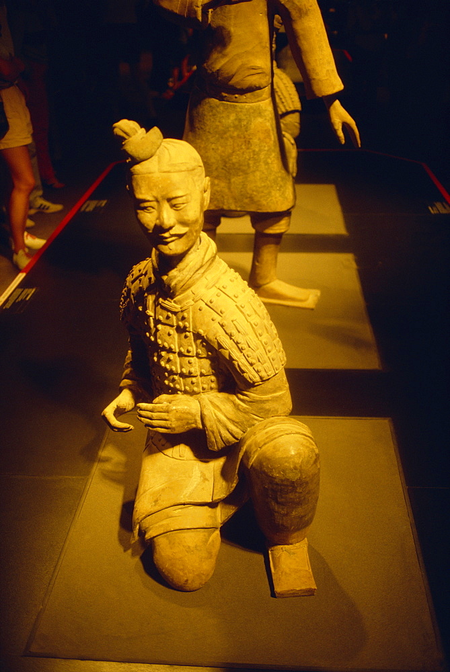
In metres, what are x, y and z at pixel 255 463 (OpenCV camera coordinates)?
(0.09, 0.39, 1.82)

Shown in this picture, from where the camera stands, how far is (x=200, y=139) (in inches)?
113

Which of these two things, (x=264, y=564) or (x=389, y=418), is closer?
(x=264, y=564)

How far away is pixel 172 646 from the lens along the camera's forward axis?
1.88 m

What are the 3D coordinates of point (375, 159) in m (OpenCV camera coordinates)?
(1.43, -1.69, 5.63)

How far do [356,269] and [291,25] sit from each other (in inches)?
68.3

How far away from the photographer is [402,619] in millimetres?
1944

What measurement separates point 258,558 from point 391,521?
0.54 m

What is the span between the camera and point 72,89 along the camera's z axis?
5.68 meters

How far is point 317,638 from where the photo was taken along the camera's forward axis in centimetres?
189

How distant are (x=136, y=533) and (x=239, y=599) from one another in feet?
1.37

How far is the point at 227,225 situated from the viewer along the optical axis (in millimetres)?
4625

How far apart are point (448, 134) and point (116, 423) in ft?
14.7

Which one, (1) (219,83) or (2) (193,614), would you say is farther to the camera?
(1) (219,83)

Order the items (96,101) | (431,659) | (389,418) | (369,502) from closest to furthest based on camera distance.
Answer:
(431,659)
(369,502)
(389,418)
(96,101)

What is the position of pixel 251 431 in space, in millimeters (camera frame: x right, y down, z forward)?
(86, 304, 1881)

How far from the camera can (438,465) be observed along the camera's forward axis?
2543 millimetres

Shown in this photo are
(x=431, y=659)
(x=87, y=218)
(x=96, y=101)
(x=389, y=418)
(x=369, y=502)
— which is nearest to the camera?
(x=431, y=659)

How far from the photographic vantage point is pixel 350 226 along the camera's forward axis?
178 inches

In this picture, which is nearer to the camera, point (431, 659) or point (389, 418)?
point (431, 659)

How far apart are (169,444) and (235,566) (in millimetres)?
505

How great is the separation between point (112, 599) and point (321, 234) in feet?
10.3

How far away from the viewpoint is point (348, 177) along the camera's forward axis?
17.5ft
